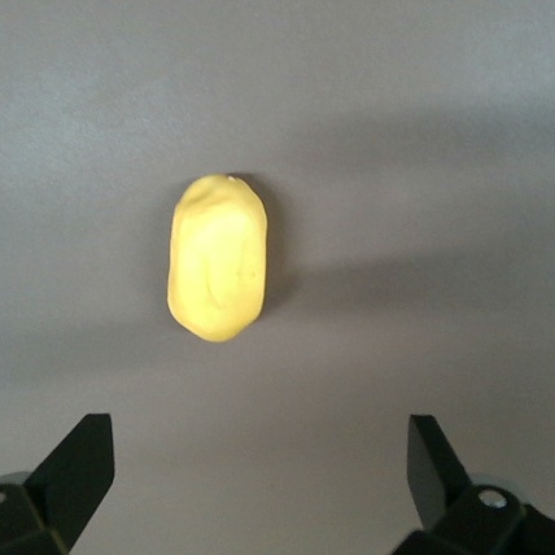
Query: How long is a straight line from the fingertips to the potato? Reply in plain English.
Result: The potato sits 11.0 centimetres from the gripper's fingertips.
